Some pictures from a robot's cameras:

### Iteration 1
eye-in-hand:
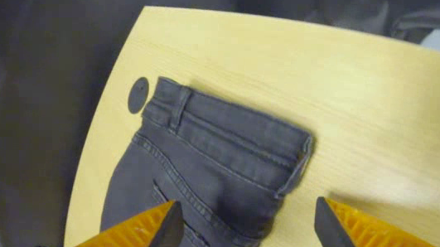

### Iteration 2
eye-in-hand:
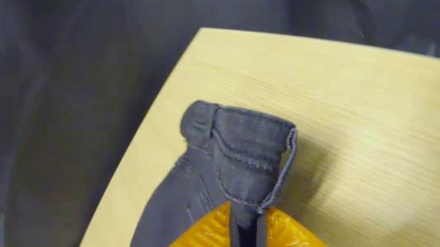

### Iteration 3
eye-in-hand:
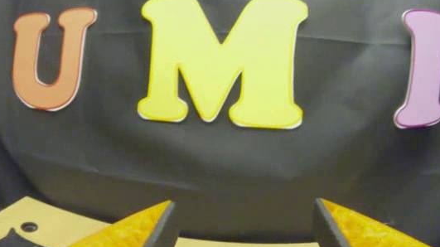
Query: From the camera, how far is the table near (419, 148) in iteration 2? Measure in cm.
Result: Roughly 12.6cm
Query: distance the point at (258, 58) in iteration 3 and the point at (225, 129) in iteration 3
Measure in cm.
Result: Roughly 18.5cm
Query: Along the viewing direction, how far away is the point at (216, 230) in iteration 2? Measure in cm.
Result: Roughly 11.7cm
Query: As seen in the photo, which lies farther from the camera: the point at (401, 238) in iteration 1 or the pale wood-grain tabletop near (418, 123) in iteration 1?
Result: The pale wood-grain tabletop near (418, 123) in iteration 1
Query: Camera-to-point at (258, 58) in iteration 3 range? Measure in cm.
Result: Roughly 52.8cm
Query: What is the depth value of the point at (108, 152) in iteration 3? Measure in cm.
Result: Roughly 63.3cm
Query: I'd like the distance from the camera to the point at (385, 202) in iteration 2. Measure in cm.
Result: Roughly 13.1cm
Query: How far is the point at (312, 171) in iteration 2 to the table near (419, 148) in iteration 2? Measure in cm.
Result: Roughly 7.8cm
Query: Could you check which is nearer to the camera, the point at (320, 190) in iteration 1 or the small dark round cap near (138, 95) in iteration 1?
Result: The point at (320, 190) in iteration 1
